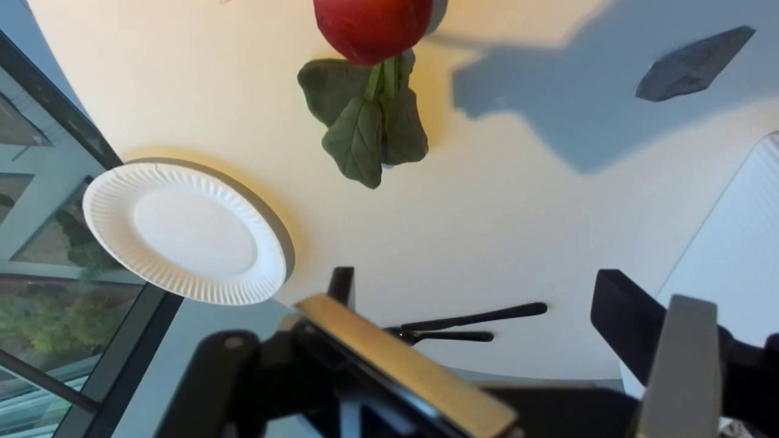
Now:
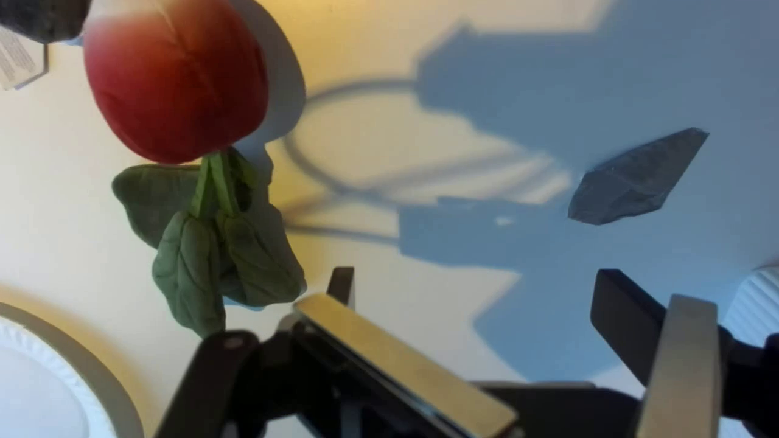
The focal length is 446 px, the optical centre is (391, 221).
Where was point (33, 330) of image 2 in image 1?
[226, 183]
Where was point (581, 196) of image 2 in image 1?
[648, 80]
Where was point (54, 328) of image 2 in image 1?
[237, 182]
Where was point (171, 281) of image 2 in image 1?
[344, 147]
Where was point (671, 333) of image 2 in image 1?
on the gripper
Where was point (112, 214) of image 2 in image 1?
[292, 99]
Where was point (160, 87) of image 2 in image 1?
[382, 17]
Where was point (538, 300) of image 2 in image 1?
[602, 158]
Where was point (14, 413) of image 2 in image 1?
[204, 243]
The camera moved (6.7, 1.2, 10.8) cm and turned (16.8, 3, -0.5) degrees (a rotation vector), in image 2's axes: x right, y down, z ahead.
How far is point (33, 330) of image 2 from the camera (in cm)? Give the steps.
Match in image 1: (226, 183)
Lens distortion: small
Corrected for the turn = (226, 183) rotated by (-16.8, -3, 0.5) degrees = (195, 314)
Parallax in x = 195 - 33 = 162 px
Pixels from centre = 195 - 391 = -196 px
Depth = (focal length * move right - pixels from centre * move ahead) / parallax = (446 * 6.7 - (-196) * 10.8) / 162 = (2988.2 - (-2116.8)) / 162 = 5105 / 162 = 31.5 cm
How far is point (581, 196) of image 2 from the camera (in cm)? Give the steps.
Match in image 1: (648, 80)
Lens distortion: small
Corrected for the turn = (648, 80) rotated by (-16.8, -3, 0.5) degrees = (608, 219)
Parallax in x = 608 - 581 = 27 px
Pixels from centre = 608 - 391 = 217 px
Depth = (focal length * move right - pixels from centre * move ahead) / parallax = (446 * 6.7 - 217 * 10.8) / 27 = (2988.2 - 2343.6) / 27 = 644.6 / 27 = 23.9 cm
